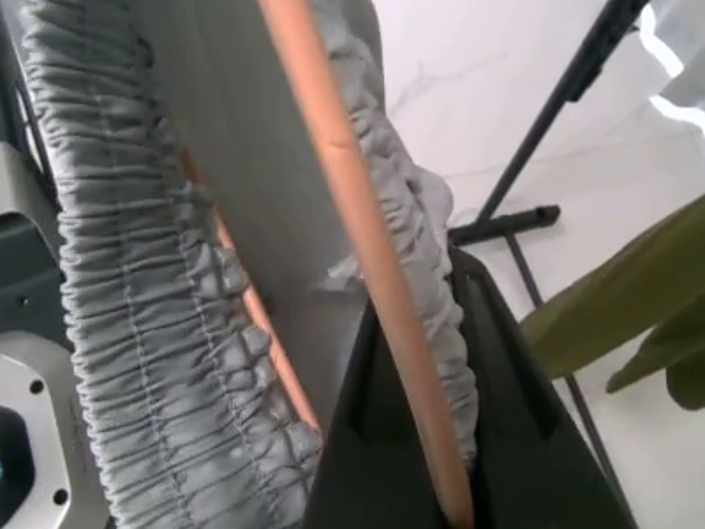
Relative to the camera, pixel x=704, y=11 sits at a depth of 1.31 meters.
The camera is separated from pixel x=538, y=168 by 1.29 meters.
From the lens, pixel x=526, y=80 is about 1.38 meters away.
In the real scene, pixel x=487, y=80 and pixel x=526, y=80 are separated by 0.10 meters, point to point.
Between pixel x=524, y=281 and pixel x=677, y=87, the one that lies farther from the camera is pixel x=677, y=87.
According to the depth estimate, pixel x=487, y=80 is 1.37 meters from the camera.
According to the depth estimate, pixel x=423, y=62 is 1.37 meters from the camera.
